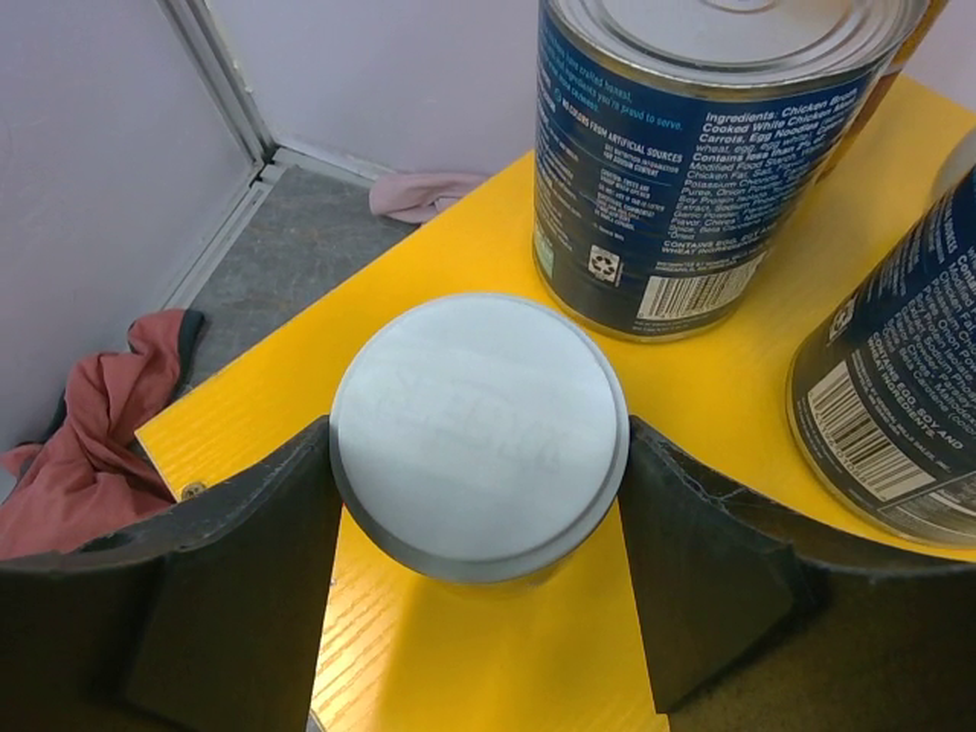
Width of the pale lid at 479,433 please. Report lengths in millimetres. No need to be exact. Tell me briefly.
For the pale lid at 479,433, the width is 64 mm.
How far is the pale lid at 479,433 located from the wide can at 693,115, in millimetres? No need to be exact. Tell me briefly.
distance from the pale lid at 479,433 to the wide can at 693,115 is roughly 80 mm
